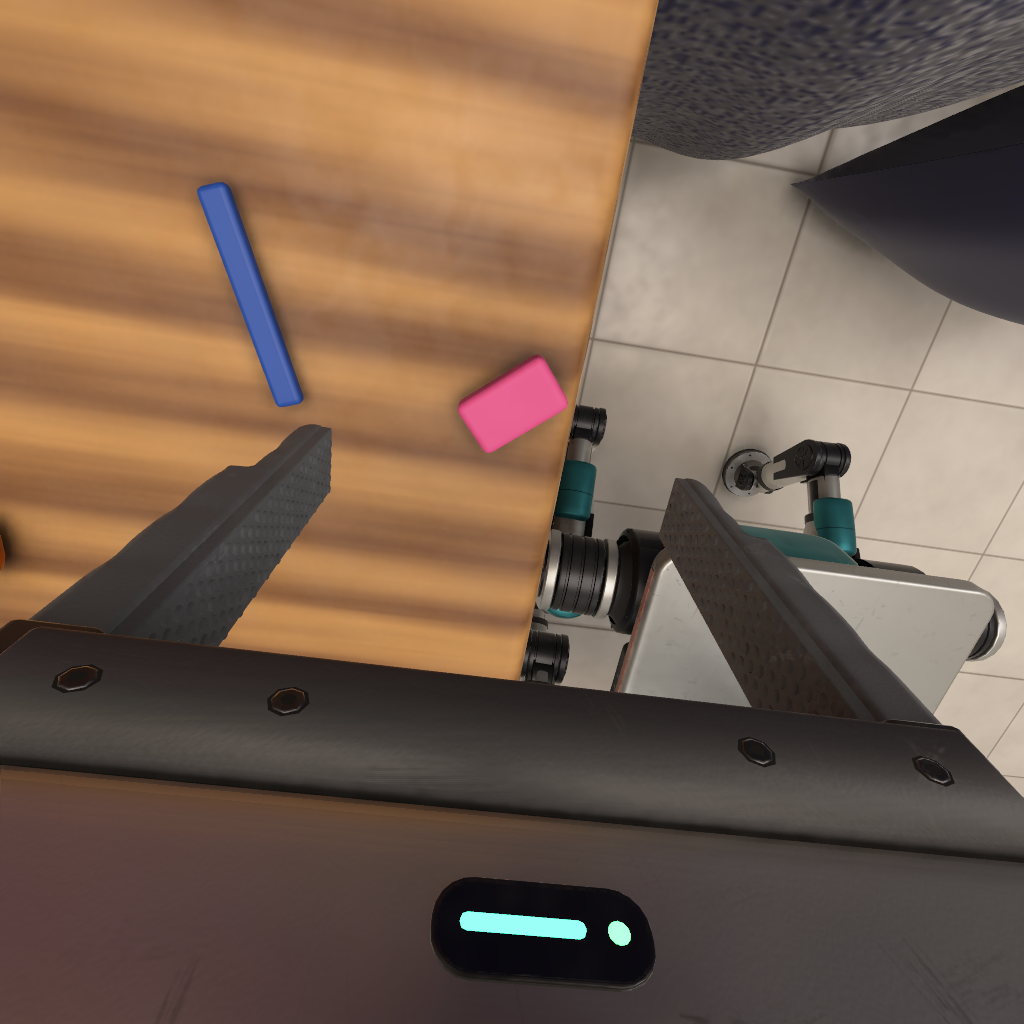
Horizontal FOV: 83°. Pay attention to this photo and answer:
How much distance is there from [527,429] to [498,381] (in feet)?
0.091

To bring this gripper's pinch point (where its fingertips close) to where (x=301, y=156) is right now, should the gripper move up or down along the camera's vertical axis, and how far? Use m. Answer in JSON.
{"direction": "up", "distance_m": 0.145}

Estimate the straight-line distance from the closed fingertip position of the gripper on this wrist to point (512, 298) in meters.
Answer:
0.117

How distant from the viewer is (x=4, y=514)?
0.322 metres

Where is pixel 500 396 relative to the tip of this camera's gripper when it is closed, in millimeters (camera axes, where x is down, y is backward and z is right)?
(-46, -76, -2)

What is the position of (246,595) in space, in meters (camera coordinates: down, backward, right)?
(0.020, -0.137, -0.063)

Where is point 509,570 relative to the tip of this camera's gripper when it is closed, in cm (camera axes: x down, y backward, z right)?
(4.5, -13.4, 0.2)

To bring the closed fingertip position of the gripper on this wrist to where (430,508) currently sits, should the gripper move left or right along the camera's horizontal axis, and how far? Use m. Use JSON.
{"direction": "left", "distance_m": 0.042}

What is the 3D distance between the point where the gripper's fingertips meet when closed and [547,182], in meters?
0.148

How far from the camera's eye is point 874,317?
42.34 inches

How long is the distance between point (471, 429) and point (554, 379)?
0.157 feet

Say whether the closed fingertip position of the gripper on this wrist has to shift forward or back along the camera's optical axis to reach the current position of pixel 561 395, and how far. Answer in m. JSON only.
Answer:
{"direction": "forward", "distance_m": 0.077}

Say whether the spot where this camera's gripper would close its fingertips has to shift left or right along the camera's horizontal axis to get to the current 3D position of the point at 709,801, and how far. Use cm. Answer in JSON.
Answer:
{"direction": "right", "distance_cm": 2.6}

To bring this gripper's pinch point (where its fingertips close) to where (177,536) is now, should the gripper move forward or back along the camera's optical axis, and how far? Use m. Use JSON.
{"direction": "back", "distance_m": 0.090}

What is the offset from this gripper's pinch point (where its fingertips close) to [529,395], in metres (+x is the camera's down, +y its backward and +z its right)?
(-0.047, -0.076, 0.012)

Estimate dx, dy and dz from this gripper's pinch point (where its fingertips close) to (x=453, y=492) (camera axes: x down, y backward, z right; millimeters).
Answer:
(-1, -113, -29)

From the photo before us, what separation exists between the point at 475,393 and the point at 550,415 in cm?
3.9

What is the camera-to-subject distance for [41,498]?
1.044ft

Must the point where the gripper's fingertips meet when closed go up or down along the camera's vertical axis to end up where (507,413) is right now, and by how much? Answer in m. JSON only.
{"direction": "up", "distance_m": 0.039}

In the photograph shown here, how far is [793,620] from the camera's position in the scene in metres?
0.128
